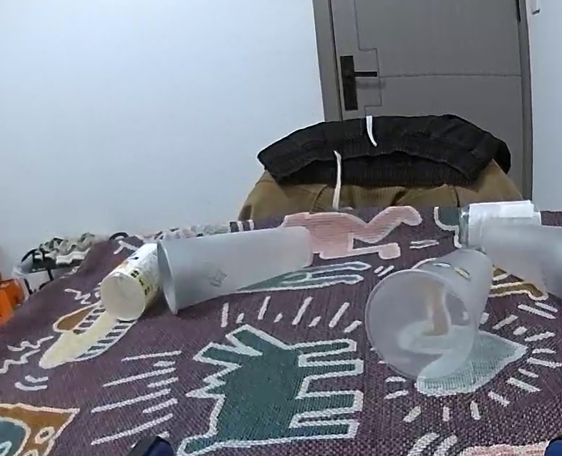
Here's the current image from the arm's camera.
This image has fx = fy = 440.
Operator: what's the real distance the rug @ (280,450) to the point at (173,214)
Reply in plain English. (Use None if it's out of view.)
Robot: The distance of the rug @ (280,450) from the point at (173,214) is about 191.0 cm.
